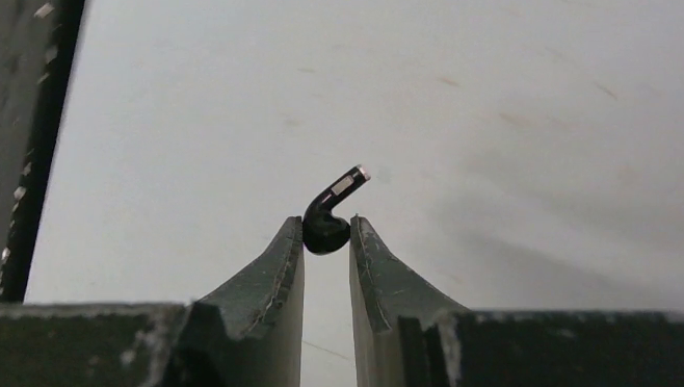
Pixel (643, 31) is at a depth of 17.8 cm.
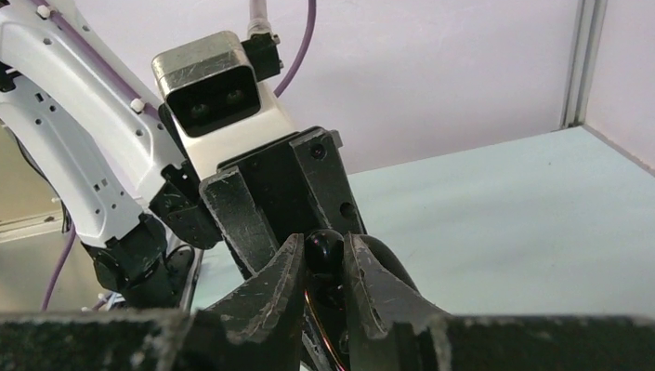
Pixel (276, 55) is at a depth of 19.7 cm.
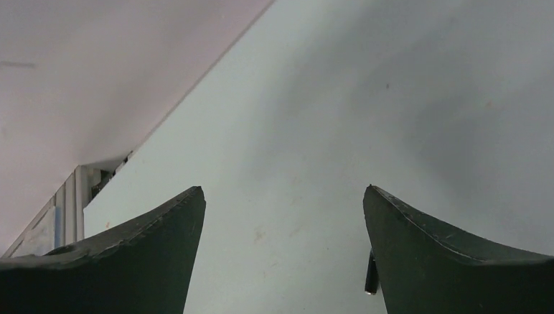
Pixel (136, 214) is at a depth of 32.2 cm.
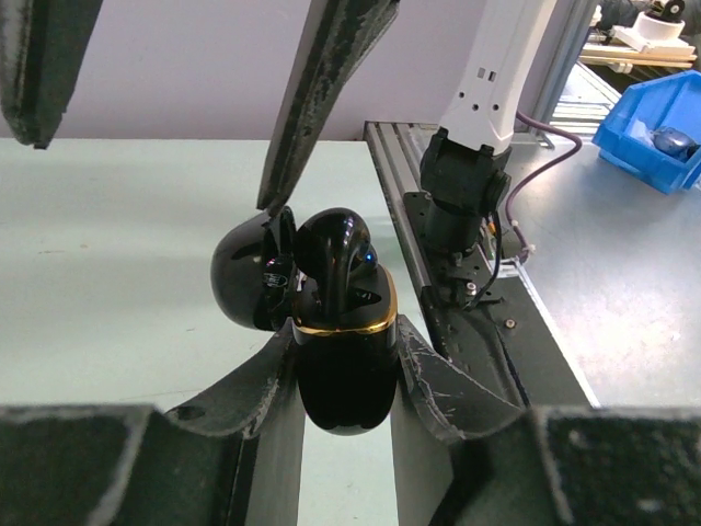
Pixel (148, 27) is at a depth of 64.4 cm.
